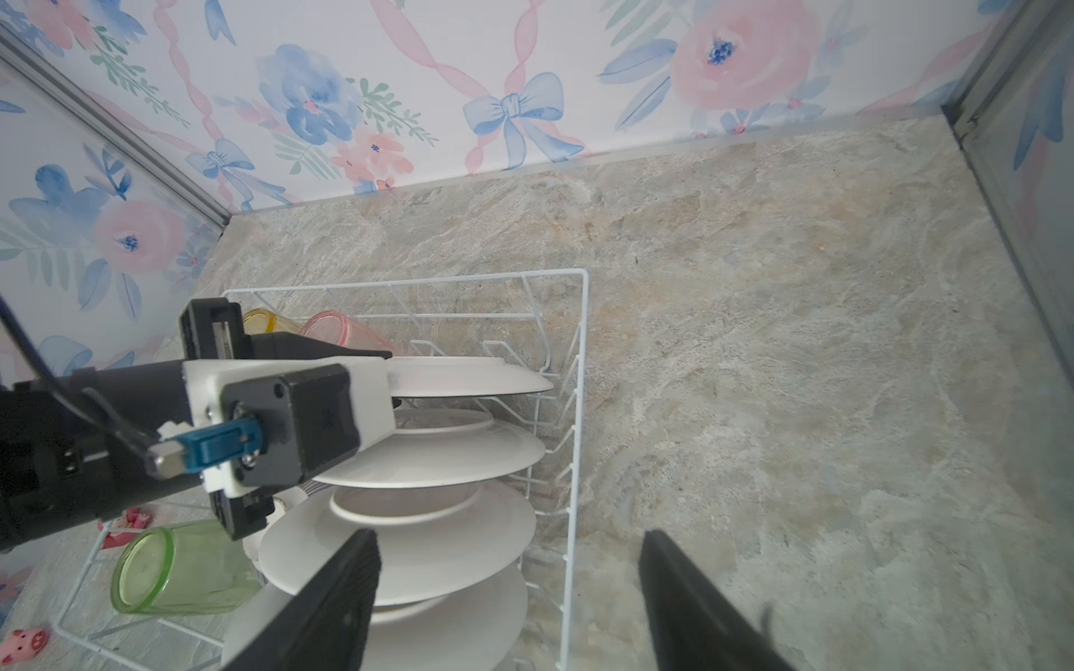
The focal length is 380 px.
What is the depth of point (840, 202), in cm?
39.1
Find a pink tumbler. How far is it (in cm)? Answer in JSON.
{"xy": [330, 327], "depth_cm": 38.3}
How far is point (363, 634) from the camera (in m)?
0.085
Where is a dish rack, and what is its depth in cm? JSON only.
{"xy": [512, 315], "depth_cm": 45.2}
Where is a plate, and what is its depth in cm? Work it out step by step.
Position in the image: (442, 553)
Edges: (260, 550), (531, 539)
Size in the image = sqrt((531 - 260)**2 + (550 - 539)**2) = 271 px
Real size ~ 17.4 cm
Distance = focal length * real size / size in the image = 380 * 17.4 / 271 = 24.4 cm
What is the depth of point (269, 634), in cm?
6.3
